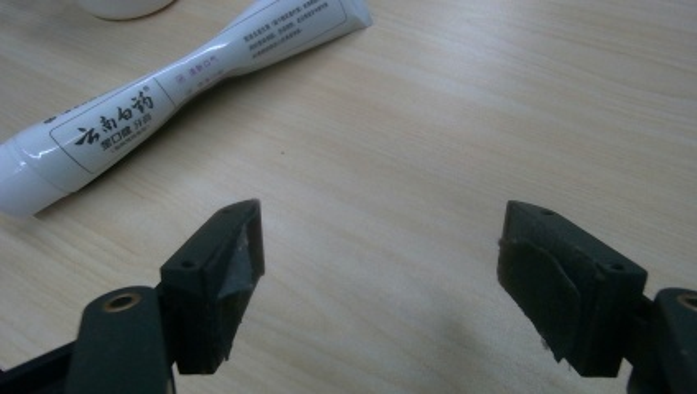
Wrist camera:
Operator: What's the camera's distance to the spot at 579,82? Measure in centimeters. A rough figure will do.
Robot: Maybe 18 cm.
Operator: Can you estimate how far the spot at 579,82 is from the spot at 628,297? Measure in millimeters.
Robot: Just about 157 mm.
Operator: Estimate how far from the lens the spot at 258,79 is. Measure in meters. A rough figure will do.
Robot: Estimated at 0.19 m.
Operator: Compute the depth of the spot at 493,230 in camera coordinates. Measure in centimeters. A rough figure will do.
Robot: Approximately 14 cm.
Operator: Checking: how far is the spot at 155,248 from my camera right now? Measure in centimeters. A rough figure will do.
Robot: I'd estimate 15 cm.
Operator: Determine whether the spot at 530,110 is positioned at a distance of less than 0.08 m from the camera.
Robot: no
